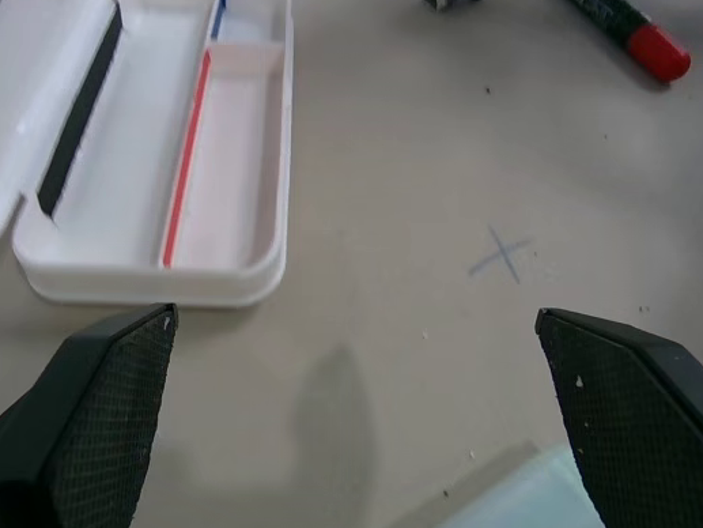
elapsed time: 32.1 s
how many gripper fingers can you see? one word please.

two

From where the camera is, is point column 339, row 383 the more distant one compared to the faint pencilled cross @ column 501, row 251? Return a boolean.

False

What's the camera's distance to point column 590, row 72?

27.3 cm.

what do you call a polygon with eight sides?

a polygon with eight sides is called an octagon.

From this vantage point, how far off is point column 612, row 286?

19.0 cm.

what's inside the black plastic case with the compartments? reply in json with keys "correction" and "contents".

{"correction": "the case is white, not black", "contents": "a black strip, a red strip and a bit of blue along its compartment edges"}

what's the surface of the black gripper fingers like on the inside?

it has a fine grid-like texture.

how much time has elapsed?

32.1 seconds have elapsed.

